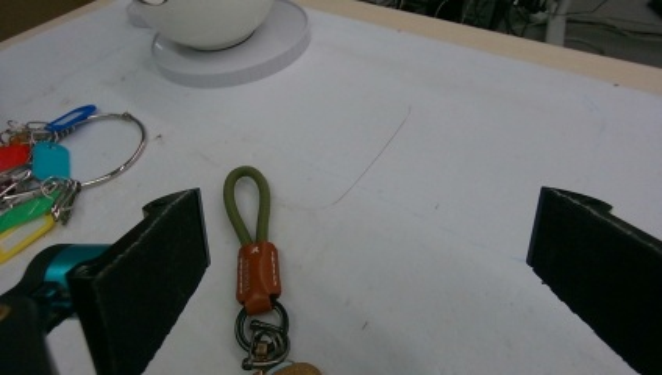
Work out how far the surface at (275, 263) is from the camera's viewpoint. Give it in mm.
The depth is 191 mm.

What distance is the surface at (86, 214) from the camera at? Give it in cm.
The camera is 23.4 cm from the surface at (86, 214).

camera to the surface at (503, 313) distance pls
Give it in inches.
Its depth is about 6.8 in.

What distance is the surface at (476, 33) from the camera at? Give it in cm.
I'd say 35.4 cm.

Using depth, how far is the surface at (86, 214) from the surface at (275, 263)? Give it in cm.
I'd say 14.7 cm.

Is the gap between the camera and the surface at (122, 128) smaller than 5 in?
No.

